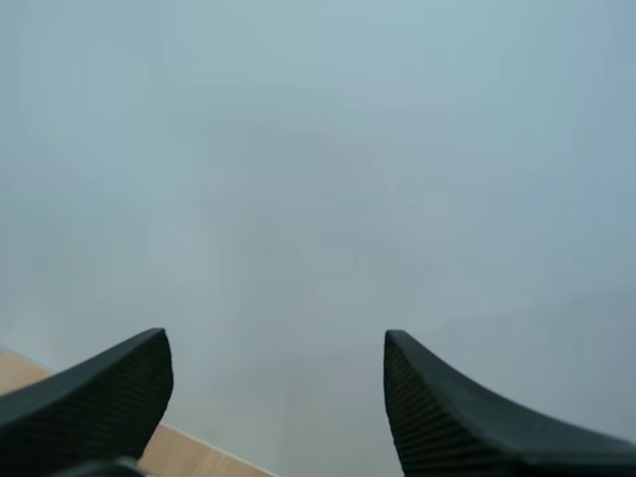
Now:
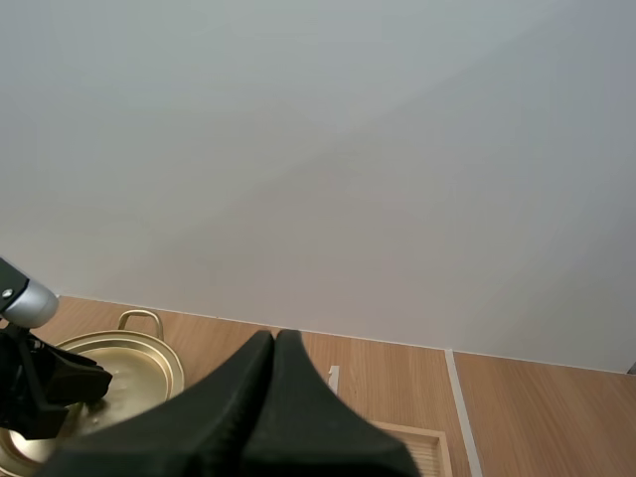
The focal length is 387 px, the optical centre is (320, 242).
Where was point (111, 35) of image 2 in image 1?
[170, 148]
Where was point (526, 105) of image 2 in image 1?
out of view
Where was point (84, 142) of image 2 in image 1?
[129, 254]
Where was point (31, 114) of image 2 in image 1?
[80, 215]
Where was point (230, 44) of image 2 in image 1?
[314, 180]
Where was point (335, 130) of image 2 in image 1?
[447, 310]
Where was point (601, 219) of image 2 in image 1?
out of view
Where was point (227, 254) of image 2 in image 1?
[274, 408]
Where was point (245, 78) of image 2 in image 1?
[329, 223]
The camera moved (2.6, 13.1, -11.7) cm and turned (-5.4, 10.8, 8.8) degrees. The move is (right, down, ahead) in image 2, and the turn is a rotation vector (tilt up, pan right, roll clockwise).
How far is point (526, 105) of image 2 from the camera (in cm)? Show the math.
Match in image 1: out of view, so can't triangulate
Estimated depth ~ 37.3 cm
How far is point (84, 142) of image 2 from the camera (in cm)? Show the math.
Match in image 1: (129, 254)
Lens distortion: small
Without the rotation = (129, 254) rotated by (5.4, -10.8, -8.8) degrees = (30, 255)
Disparity in y = 255 - 142 = 113 px
Pixels from centre = 255 - 242 = 13 px
Depth = (focal length * move down - pixels from centre * move ahead) / disparity = (387 * 13.1 - 13 * (-11.7)) / 113 = (5069.7 - (-152.1)) / 113 = 5221.8 / 113 = 46.2 cm
